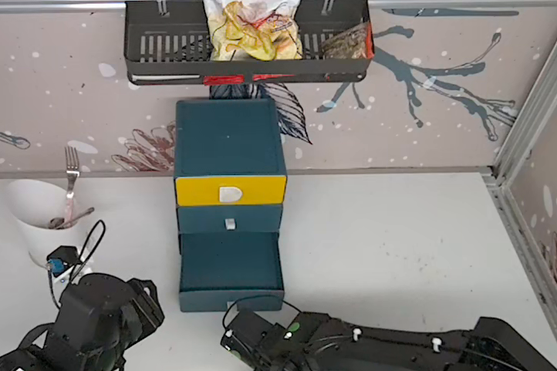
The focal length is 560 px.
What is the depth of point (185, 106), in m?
1.032
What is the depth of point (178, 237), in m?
1.043
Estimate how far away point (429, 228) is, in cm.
113.3
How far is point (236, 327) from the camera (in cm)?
73.7
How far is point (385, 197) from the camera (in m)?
1.204
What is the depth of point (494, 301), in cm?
102.3
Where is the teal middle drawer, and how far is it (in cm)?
(235, 217), 100.2 cm
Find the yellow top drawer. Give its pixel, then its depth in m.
(234, 190), 0.944 m
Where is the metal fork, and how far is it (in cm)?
(72, 157), 104.3 cm
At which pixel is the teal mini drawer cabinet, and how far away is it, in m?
(230, 177), 0.921 m
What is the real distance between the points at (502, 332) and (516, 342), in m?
0.014
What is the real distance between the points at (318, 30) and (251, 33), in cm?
15.0
